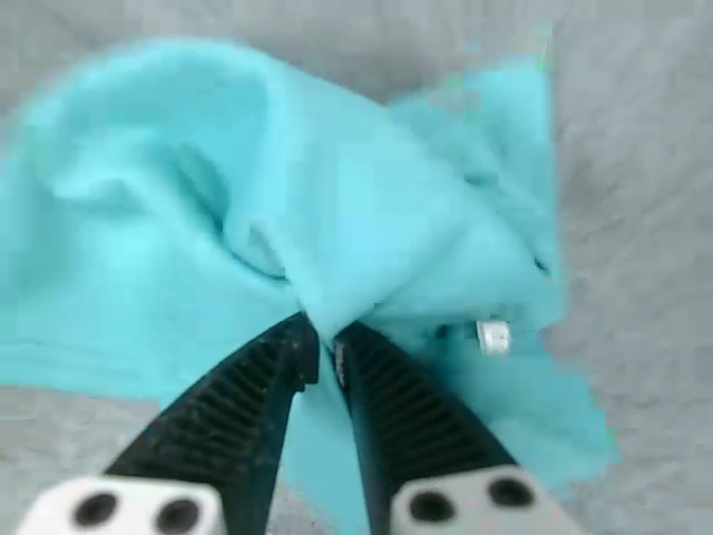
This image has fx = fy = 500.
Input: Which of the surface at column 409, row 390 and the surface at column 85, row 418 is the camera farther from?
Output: the surface at column 85, row 418
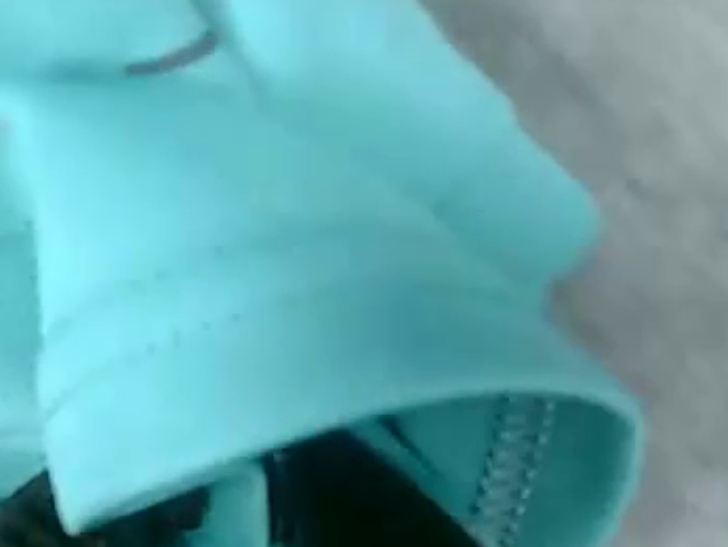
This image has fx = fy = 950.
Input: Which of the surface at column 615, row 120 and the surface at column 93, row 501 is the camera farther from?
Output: the surface at column 615, row 120
